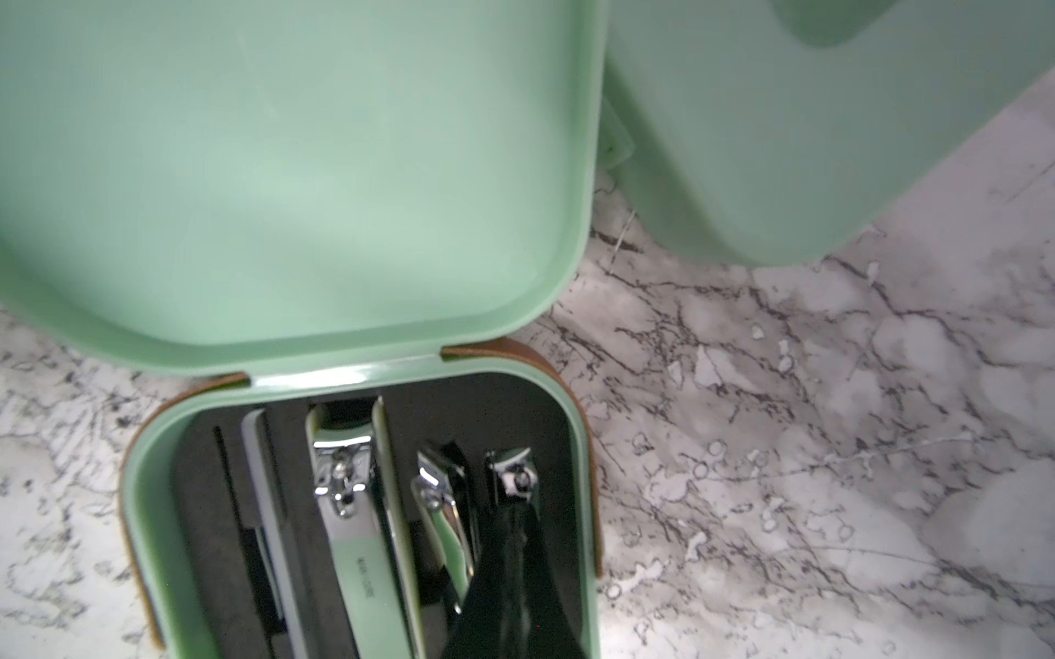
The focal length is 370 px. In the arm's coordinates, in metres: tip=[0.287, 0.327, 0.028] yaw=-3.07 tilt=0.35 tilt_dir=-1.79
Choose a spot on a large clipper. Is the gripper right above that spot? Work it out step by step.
Large clipper: pixel (355, 525)
Where the gripper would land: (511, 490)
Error right in the picture ≈ -0.041 m
Error up in the picture ≈ 0.003 m
Picture right, in the arm's axes = (cos(yaw), sin(yaw)) = (cos(-3.07), sin(-3.07)) = (-0.997, -0.072)
Picture up, in the arm's axes = (-sin(yaw), cos(yaw)) = (0.072, -0.997)
Move = error right × picture right + error up × picture up = -0.041 × (-0.997, -0.072) + 0.003 × (0.072, -0.997) = (0.041, 0.000) m
Target = tip + move = (0.287, 0.327) + (0.041, 0.000) = (0.328, 0.327) m
Distance to move = √(0.041² + 0.000²) = 0.041 m
Lined up (within 0.02 m)? 0.041 ≥ 0.02, so no
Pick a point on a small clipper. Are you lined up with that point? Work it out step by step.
Small clipper: pixel (507, 470)
Where the gripper would land: (511, 490)
Error right in the picture ≈ -0.003 m
Error up in the picture ≈ 0.015 m
Picture right, in the arm's axes = (cos(yaw), sin(yaw)) = (cos(-3.07), sin(-3.07)) = (-0.997, -0.072)
Picture up, in the arm's axes = (-sin(yaw), cos(yaw)) = (0.072, -0.997)
Move = error right × picture right + error up × picture up = -0.003 × (-0.997, -0.072) + 0.015 × (0.072, -0.997) = (0.004, -0.015) m
Target = tip + move = (0.287, 0.327) + (0.004, -0.015) = (0.291, 0.312) m
Distance to move = √(0.004² + (-0.015)²) = 0.016 m
Lined up (within 0.02 m)? 0.016 < 0.02, so yes
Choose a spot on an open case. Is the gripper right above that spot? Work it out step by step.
Open case: pixel (135, 514)
Where the gripper would land: (511, 490)
Error right in the picture ≈ -0.086 m
Error up in the picture ≈ 0.011 m, after correcting for the viewing angle (in raw pixels, the point is below the landing spot)
Picture right, in the arm's axes = (cos(yaw), sin(yaw)) = (cos(-3.07), sin(-3.07)) = (-0.997, -0.072)
Picture up, in the arm's axes = (-sin(yaw), cos(yaw)) = (0.072, -0.997)
Move = error right × picture right + error up × picture up = -0.086 × (-0.997, -0.072) + 0.011 × (0.072, -0.997) = (0.087, -0.005) m
Target = tip + move = (0.287, 0.327) + (0.087, -0.005) = (0.374, 0.322) m
Distance to move = √(0.087² + (-0.005)²) = 0.087 m
Lined up (within 0.02 m)? 0.087 ≥ 0.02, so no
